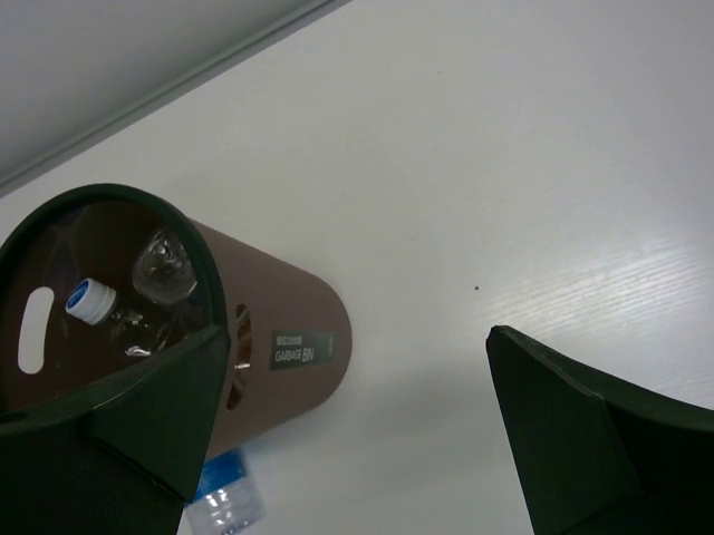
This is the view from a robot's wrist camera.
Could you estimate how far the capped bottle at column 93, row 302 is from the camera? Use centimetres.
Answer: approx. 32.5 centimetres
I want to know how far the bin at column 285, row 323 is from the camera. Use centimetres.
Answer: approx. 31.0 centimetres
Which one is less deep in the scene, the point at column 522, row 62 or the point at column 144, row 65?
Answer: the point at column 522, row 62
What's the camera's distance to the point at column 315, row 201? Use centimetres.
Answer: approx. 49.4 centimetres
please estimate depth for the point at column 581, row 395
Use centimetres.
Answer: approx. 8.7 centimetres
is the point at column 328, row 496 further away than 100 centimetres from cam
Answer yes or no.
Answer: no
